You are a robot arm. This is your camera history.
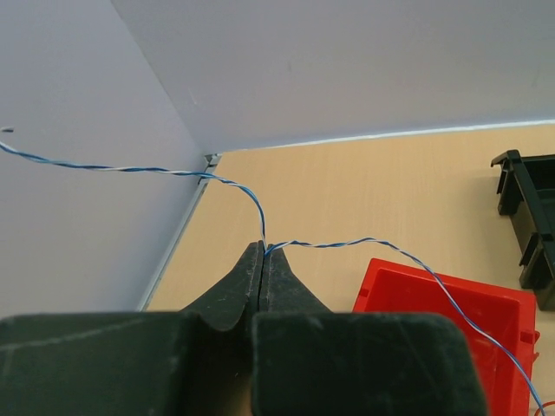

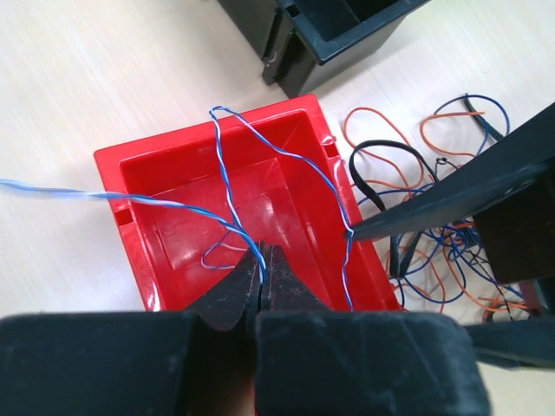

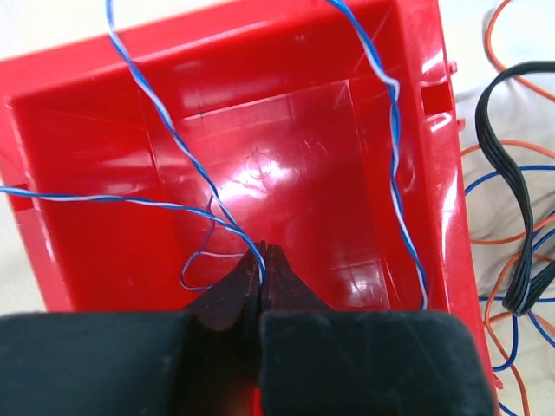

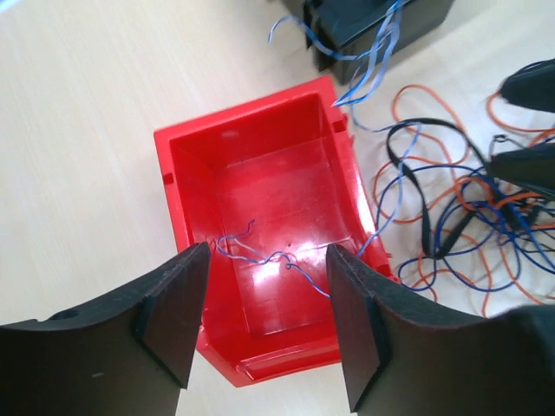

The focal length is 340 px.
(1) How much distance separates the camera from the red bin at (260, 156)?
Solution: 28.6 cm
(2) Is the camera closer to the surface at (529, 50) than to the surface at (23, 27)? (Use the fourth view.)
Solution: yes
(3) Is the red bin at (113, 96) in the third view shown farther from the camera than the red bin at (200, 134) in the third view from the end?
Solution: no
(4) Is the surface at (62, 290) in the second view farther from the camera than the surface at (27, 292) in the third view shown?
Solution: yes
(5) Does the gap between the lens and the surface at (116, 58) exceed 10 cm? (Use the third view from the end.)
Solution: yes
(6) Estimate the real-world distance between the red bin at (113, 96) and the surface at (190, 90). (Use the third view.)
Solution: 2.7 cm
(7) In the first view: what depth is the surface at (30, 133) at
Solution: 35.1 cm
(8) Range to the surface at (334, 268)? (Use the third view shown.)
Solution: 16.7 cm
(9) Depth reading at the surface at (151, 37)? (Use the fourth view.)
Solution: 32.1 cm
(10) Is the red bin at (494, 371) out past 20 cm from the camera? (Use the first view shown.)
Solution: yes
